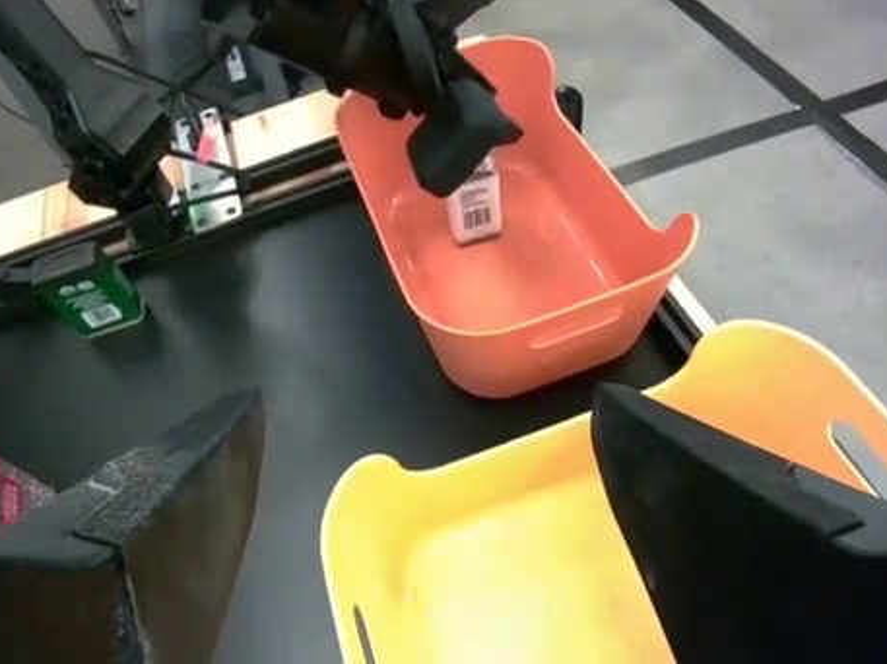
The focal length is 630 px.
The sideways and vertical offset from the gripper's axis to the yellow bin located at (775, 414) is 21.2 cm right and 12.5 cm down.
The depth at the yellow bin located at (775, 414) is 35.5 cm.
